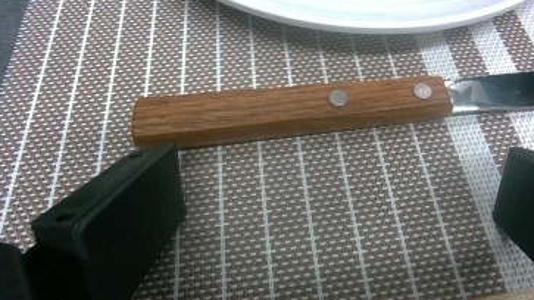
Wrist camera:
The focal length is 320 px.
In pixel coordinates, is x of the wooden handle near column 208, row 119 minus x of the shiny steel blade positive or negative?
negative
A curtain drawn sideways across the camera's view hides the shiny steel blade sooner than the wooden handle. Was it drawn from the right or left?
right
